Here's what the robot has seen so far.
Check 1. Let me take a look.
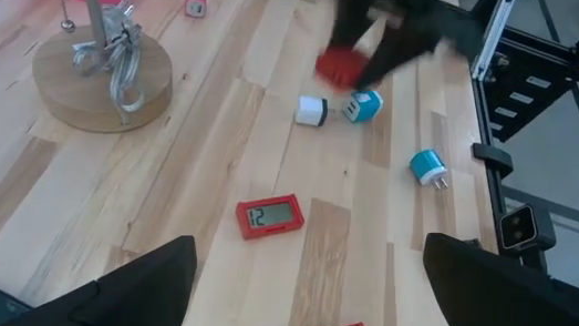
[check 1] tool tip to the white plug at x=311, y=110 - 35.4 centimeters
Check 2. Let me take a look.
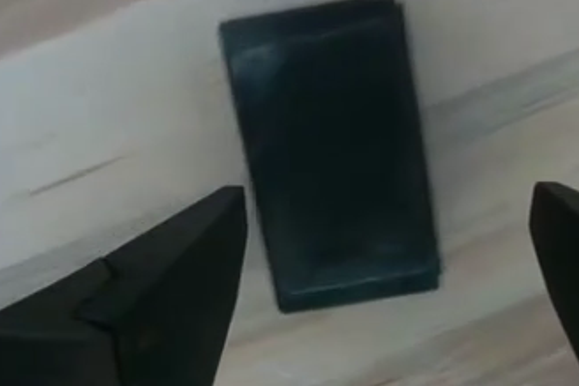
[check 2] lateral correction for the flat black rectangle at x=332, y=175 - Left
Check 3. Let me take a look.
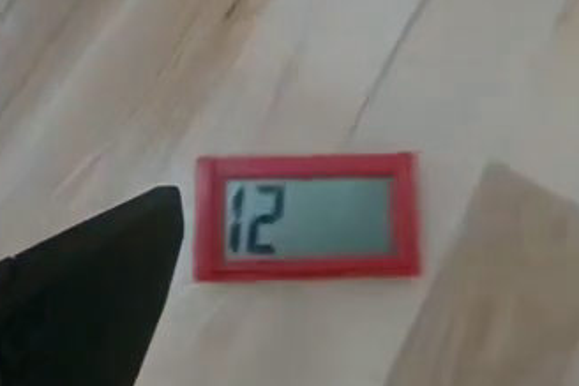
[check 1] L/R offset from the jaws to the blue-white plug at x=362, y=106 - Right by 9.2 centimeters
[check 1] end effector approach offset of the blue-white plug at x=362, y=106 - 37.7 centimeters
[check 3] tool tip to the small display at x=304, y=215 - 5.9 centimeters
